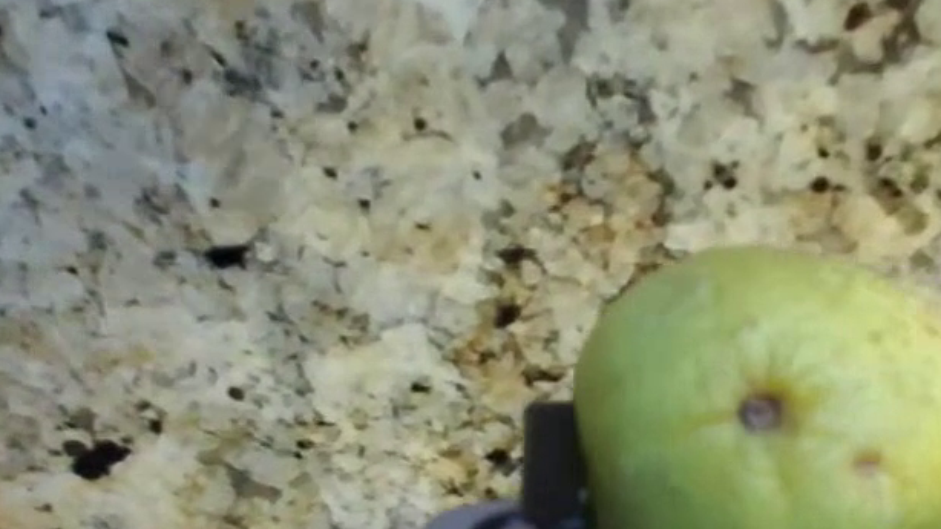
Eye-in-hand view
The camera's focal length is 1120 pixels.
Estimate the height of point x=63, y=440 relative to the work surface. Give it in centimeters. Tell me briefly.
It's 0.0 cm up.
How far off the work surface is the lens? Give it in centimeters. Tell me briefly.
The camera is at 24.8 cm.
